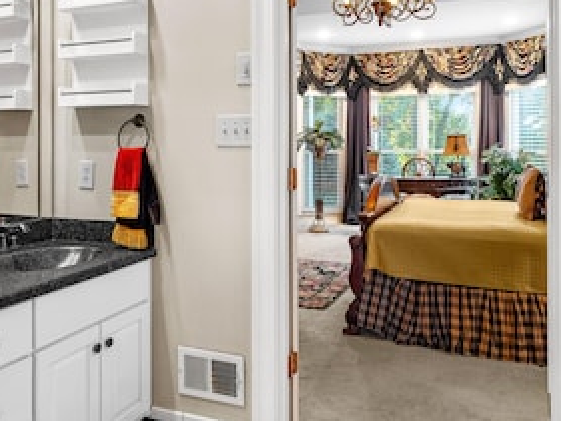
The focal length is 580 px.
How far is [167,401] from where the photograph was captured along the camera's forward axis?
2501mm

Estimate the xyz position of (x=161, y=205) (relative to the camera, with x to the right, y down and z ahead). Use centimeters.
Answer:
(-51, -3, 241)

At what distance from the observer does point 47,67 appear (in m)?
2.51

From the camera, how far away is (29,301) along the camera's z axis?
176cm

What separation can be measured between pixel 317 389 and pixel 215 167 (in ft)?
4.34

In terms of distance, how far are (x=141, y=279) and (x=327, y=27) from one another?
5448 mm

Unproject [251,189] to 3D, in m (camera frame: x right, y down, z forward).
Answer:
(-0.12, -0.09, 2.26)

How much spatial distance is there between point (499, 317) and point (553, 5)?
2092 millimetres

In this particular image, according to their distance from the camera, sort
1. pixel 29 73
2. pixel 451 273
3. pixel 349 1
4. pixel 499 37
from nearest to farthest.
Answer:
pixel 29 73, pixel 451 273, pixel 349 1, pixel 499 37

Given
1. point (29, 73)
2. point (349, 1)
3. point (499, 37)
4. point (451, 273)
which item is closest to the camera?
point (29, 73)

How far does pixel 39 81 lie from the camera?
2.47m

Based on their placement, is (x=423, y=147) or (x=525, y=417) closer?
(x=525, y=417)

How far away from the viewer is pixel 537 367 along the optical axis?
3.36 m

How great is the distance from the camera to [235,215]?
231cm

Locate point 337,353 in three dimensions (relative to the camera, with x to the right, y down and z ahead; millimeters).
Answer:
(316, 811, 3500)

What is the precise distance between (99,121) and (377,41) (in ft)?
20.4

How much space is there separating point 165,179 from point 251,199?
40 cm

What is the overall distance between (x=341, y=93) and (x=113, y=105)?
6.64 metres

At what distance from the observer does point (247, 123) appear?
7.28 feet

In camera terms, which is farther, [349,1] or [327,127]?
[327,127]

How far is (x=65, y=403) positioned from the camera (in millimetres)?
1959

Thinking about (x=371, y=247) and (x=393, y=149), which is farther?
(x=393, y=149)

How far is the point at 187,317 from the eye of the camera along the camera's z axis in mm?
2434
